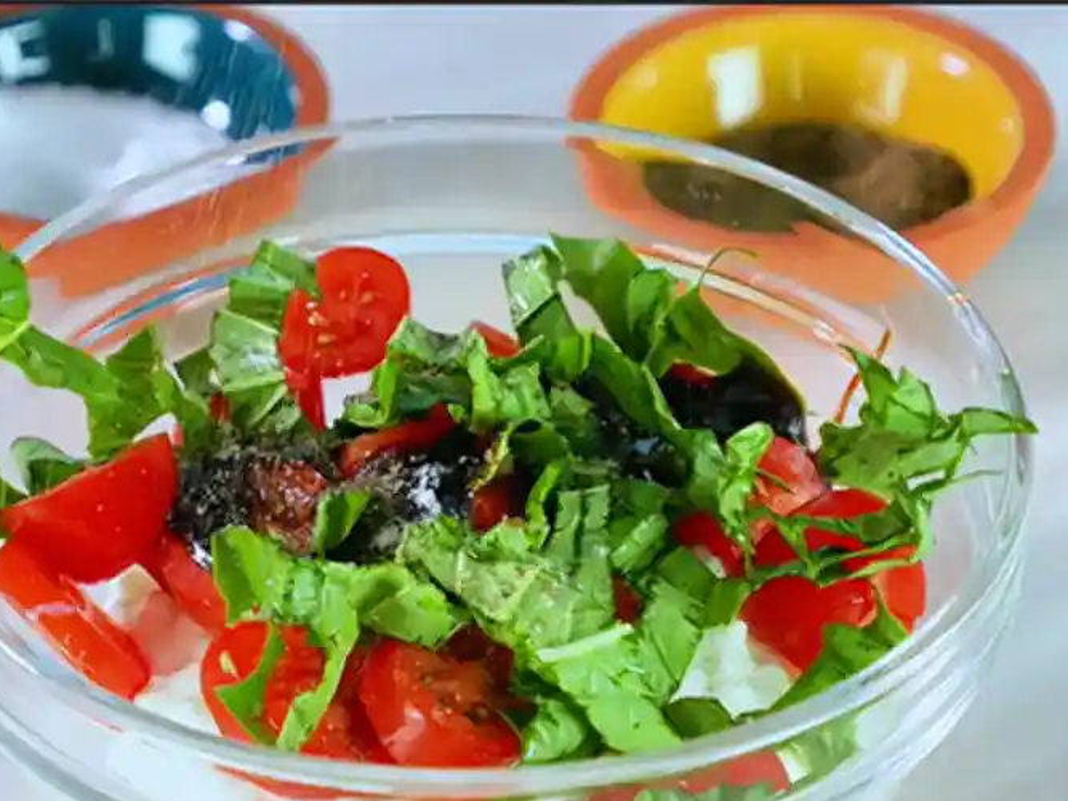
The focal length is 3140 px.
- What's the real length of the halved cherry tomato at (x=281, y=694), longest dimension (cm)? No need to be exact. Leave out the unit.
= 3
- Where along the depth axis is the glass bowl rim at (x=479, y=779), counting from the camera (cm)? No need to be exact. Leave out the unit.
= 37
